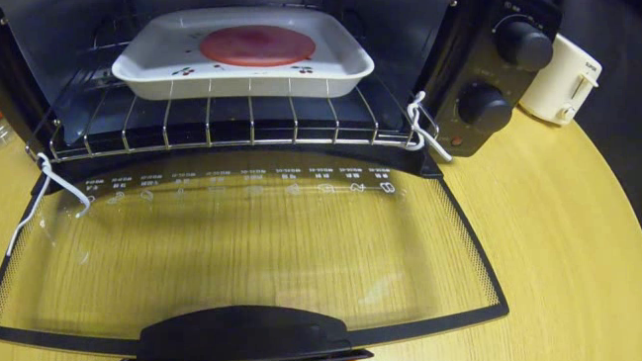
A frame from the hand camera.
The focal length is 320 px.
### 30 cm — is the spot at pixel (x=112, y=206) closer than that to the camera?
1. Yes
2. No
1.

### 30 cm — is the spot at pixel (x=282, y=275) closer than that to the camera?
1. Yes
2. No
1.

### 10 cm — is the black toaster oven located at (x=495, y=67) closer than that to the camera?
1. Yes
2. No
2.

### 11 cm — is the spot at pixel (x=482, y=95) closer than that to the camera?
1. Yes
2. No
2.

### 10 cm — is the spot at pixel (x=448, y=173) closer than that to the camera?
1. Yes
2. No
2.

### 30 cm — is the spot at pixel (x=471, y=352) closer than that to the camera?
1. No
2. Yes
2.

